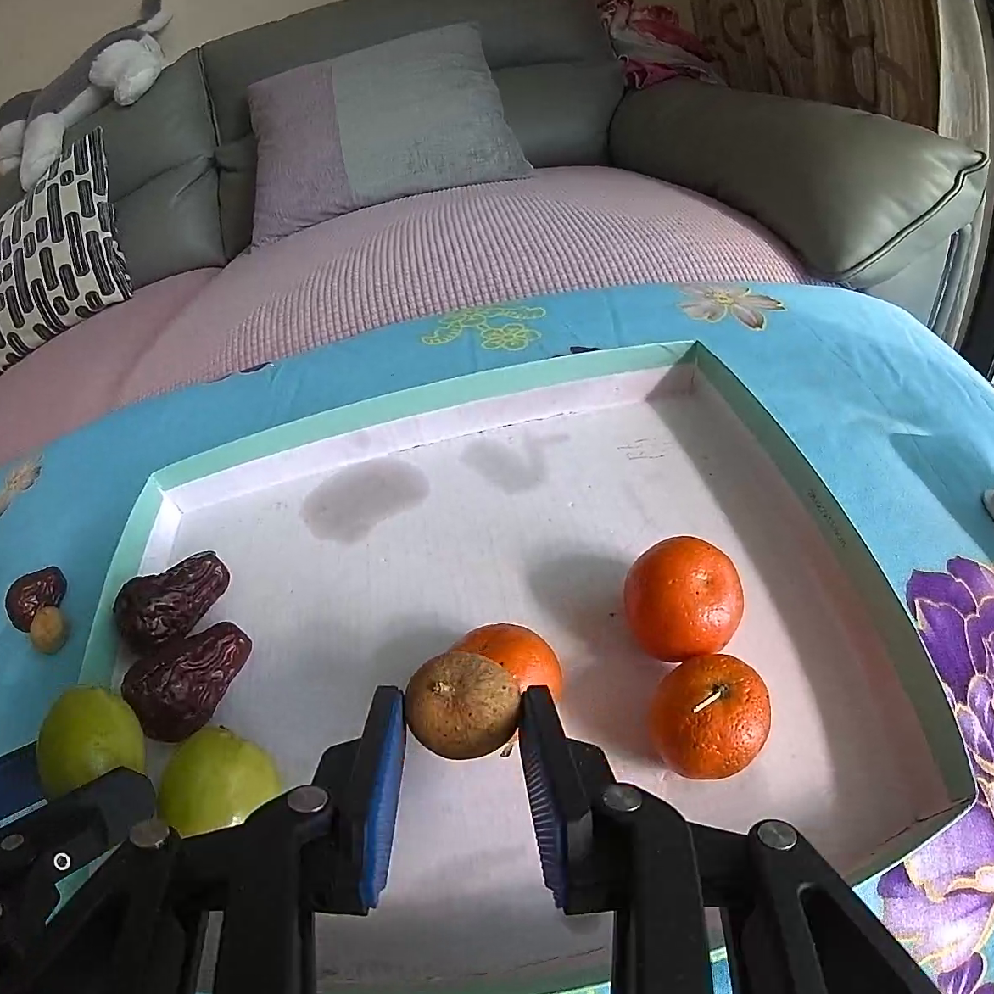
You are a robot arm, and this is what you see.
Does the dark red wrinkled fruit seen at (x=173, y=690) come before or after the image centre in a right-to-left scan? after
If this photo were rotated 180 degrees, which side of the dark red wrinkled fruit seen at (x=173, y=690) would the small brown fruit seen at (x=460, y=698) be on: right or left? left
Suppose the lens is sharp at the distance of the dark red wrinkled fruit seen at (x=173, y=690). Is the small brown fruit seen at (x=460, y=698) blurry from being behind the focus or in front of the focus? in front of the focus
